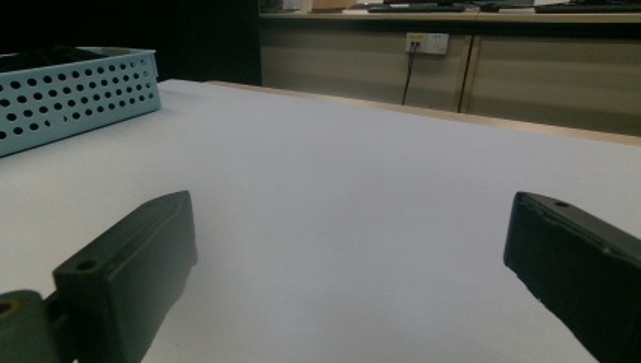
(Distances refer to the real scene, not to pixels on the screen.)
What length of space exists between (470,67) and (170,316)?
1.45 m

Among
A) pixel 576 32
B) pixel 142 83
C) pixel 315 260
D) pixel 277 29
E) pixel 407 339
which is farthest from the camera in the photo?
pixel 277 29

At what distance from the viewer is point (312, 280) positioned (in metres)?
0.20

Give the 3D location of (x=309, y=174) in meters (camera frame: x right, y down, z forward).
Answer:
(-0.010, -0.006, 0.309)

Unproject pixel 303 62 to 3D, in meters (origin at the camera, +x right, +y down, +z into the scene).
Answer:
(-0.084, -0.586, 1.627)

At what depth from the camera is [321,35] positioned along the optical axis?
1523mm

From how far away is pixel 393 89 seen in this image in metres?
1.49

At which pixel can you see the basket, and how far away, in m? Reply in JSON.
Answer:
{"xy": [76, 97], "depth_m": 0.395}

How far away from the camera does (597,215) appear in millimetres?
243

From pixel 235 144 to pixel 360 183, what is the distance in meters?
0.16

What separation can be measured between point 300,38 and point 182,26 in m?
0.66

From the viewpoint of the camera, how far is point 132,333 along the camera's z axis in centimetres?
6.2

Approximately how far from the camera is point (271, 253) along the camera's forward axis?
0.713ft

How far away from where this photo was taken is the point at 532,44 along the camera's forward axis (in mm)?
1206

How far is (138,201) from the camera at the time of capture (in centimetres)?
27.3

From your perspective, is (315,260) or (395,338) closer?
(395,338)

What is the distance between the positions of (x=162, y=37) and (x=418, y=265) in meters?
1.09

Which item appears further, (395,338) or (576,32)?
(576,32)
